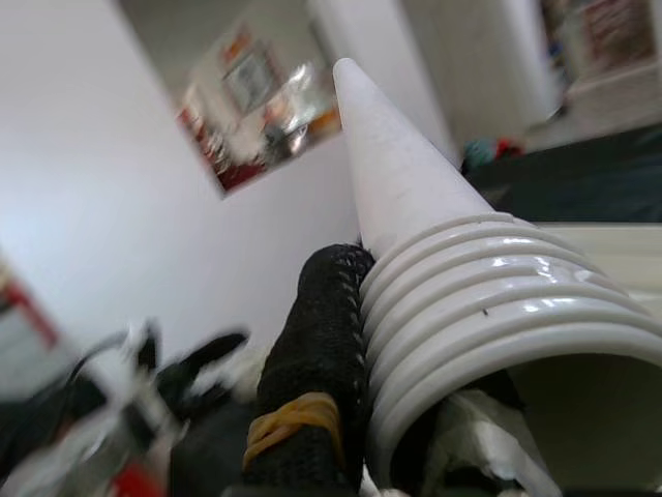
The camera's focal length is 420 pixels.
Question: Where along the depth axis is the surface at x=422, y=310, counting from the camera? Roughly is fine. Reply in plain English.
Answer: 64 millimetres, roughly.

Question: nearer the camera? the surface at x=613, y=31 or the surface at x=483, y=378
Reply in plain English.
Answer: The surface at x=483, y=378 is closer.

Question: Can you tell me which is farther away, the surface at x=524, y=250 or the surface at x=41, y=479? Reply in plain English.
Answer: It's the surface at x=41, y=479.

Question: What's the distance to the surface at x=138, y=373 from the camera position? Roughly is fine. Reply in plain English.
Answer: I'd say 375 millimetres.

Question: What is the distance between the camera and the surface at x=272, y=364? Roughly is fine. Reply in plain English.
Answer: Approximately 69 millimetres.

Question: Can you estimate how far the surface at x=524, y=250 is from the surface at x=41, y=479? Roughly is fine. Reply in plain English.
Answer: Approximately 401 millimetres.

